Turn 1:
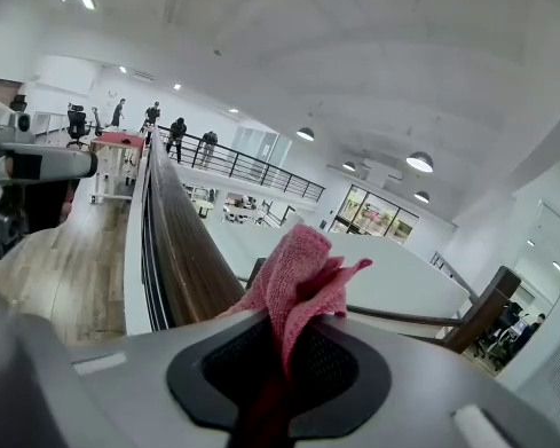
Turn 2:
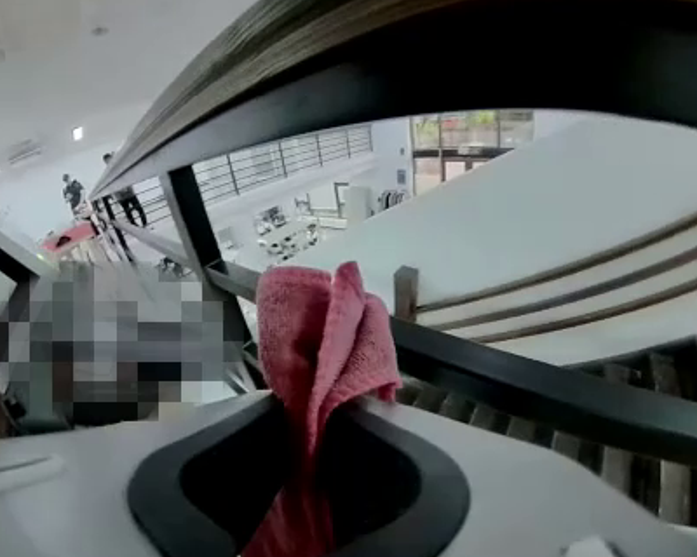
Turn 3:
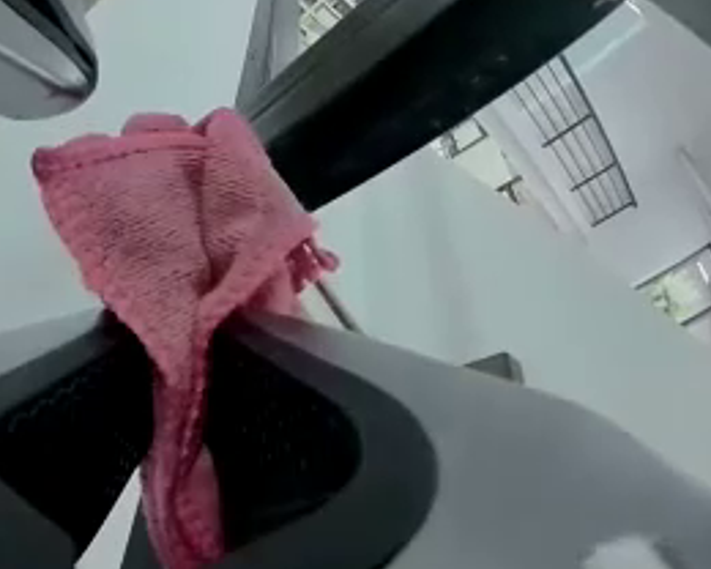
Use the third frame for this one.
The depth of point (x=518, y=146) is 504 cm.
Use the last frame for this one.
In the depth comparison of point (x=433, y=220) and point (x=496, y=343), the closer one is point (x=496, y=343).
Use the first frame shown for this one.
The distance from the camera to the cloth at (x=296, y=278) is 10 cm.
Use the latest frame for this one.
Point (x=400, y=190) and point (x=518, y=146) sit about 367 cm from each other.
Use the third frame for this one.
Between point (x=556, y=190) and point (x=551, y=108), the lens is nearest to point (x=551, y=108).
